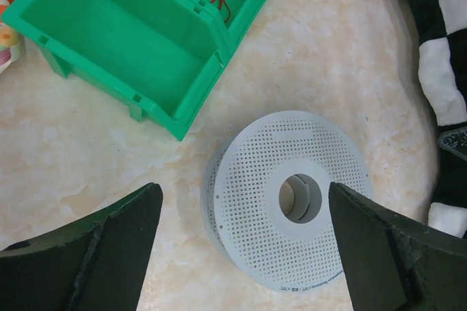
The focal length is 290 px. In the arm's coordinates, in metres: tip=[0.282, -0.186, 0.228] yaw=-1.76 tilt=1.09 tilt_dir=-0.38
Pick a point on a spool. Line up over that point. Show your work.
Spool: at (274, 167)
Where the gripper would land: (182, 200)
Error right in the image ~ 0.087 m
Error up in the image ~ 0.035 m
Image right, in the arm's axes = (cos(yaw), sin(yaw)) = (cos(-1.76), sin(-1.76)) = (-0.188, -0.982)
Image up, in the arm's axes = (-sin(yaw), cos(yaw)) = (0.982, -0.188)
Move = error right * image right + error up * image up = 0.087 * (-0.188, -0.982) + 0.035 * (0.982, -0.188) = (0.018, -0.092) m
Target = tip + move = (0.282, -0.186) + (0.018, -0.092) = (0.300, -0.278) m
Length of the move = sqrt(0.018**2 + (-0.092)**2) = 0.094 m
Already lined up (within 0.02 m)? 0.094 >= 0.02, so no
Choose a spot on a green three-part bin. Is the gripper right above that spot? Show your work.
Green three-part bin: at (147, 41)
Where the gripper would land: (182, 200)
Error right in the image ~ -0.053 m
Error up in the image ~ 0.189 m
Image right, in the arm's axes = (cos(yaw), sin(yaw)) = (cos(-1.76), sin(-1.76)) = (-0.188, -0.982)
Image up, in the arm's axes = (-sin(yaw), cos(yaw)) = (0.982, -0.188)
Move = error right * image right + error up * image up = -0.053 * (-0.188, -0.982) + 0.189 * (0.982, -0.188) = (0.196, 0.017) m
Target = tip + move = (0.282, -0.186) + (0.196, 0.017) = (0.478, -0.169) m
Length of the move = sqrt(0.196**2 + 0.017**2) = 0.197 m
Lined up (within 0.02 m)? 0.197 >= 0.02, so no
